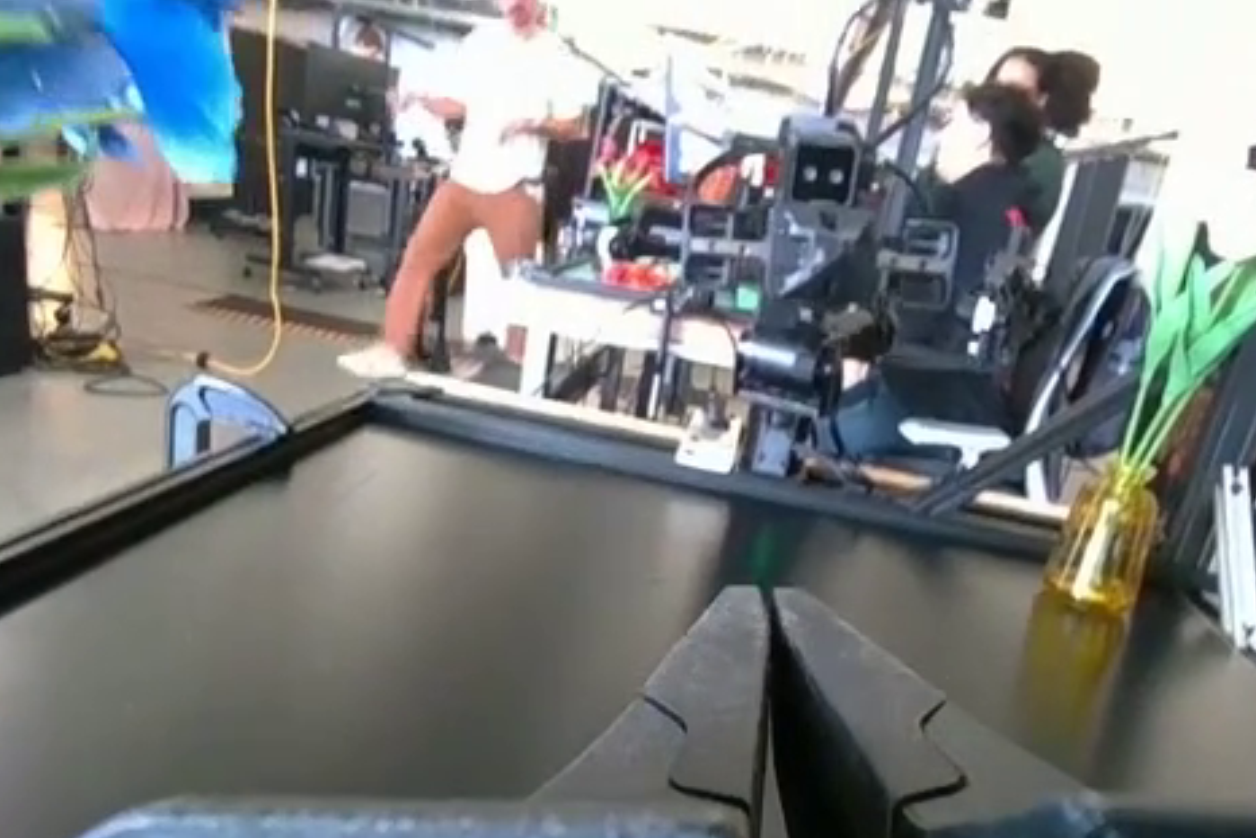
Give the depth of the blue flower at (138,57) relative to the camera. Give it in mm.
106 mm.
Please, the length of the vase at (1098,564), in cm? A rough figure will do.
11 cm.
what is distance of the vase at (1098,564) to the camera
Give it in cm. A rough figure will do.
65 cm.
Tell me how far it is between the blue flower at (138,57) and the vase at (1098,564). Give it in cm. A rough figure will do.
66 cm.
